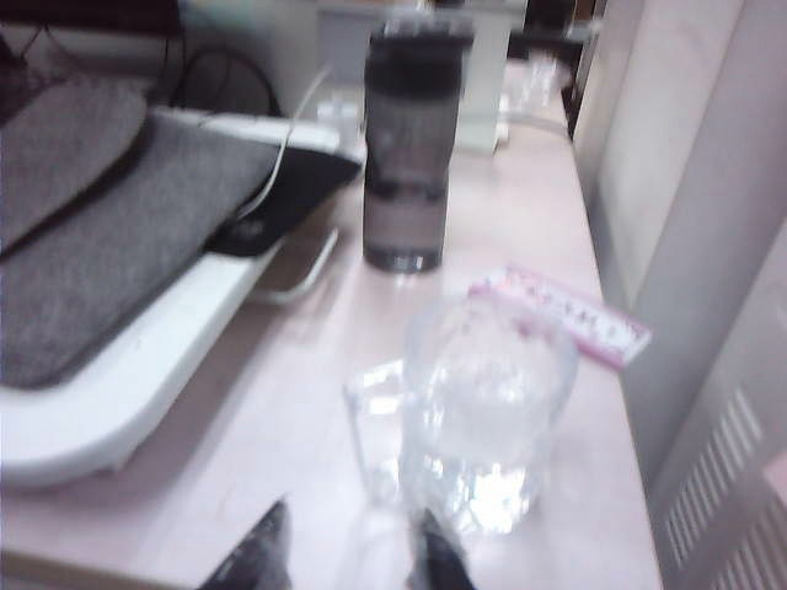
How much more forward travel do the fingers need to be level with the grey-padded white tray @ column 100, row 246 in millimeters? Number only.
258
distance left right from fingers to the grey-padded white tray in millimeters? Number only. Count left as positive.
184
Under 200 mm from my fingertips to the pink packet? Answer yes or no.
no
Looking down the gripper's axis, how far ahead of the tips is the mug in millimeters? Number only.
114
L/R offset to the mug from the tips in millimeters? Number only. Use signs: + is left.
-42
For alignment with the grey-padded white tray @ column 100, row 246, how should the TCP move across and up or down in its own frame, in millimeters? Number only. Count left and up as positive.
184, -64
